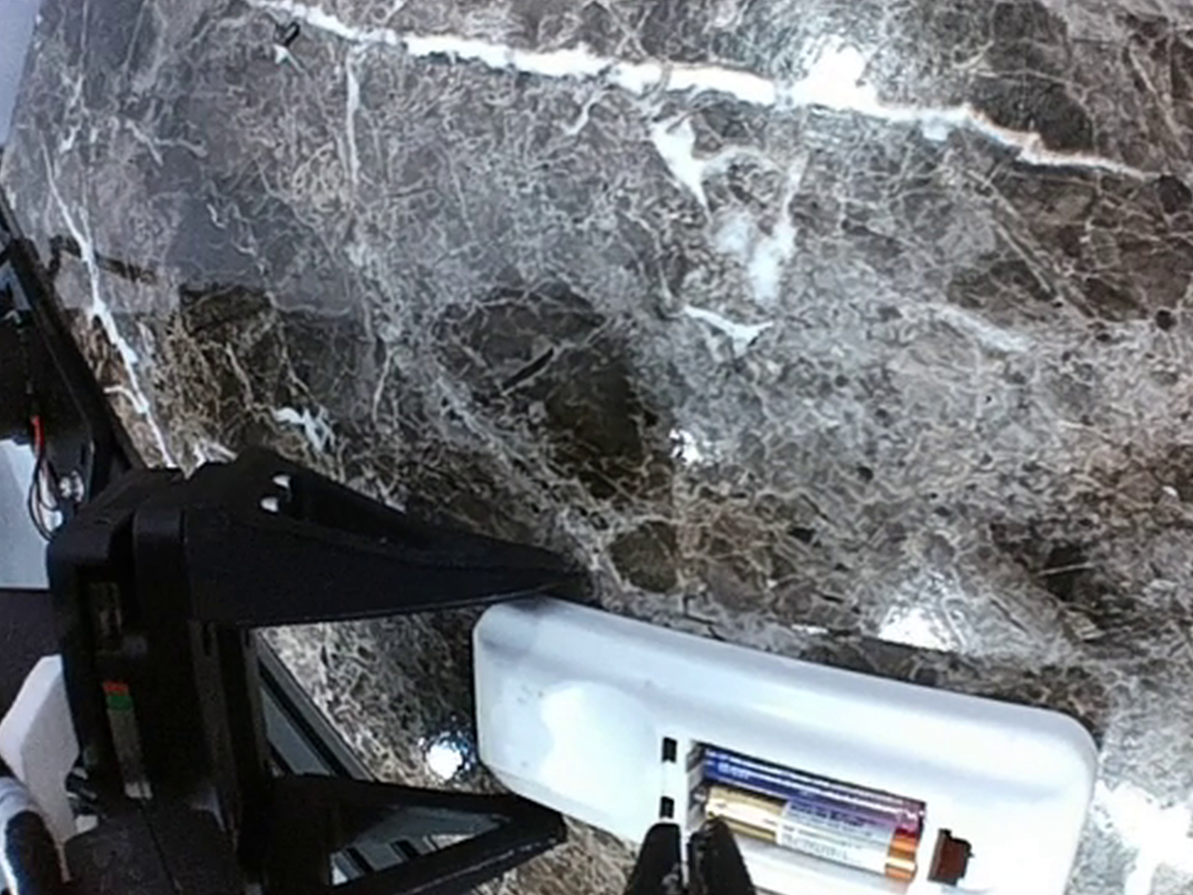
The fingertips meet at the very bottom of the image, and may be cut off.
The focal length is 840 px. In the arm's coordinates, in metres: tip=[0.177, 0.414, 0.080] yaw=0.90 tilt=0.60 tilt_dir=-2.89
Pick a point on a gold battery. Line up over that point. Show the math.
Gold battery: pixel (825, 832)
Going straight down, the gripper lands at: (836, 698)
Error right in the picture ≈ 0.001 m
Error up in the picture ≈ -0.026 m
Picture right, in the arm's axes = (cos(yaw), sin(yaw)) = (cos(0.90), sin(0.90)) = (0.622, 0.783)
Picture up, in the arm's axes = (-sin(yaw), cos(yaw)) = (-0.783, 0.622)
Move = error right × picture right + error up × picture up = 0.001 × (0.622, 0.783) + (-0.026) × (-0.783, 0.622) = (0.021, -0.015) m
New position = tip + move = (0.177, 0.414) + (0.021, -0.015) = (0.198, 0.399) m
Length of the move = √(0.021² + (-0.015)²) = 0.026 m
Lined up before the move (within 0.02 m)? 0.026 ≥ 0.02, so no
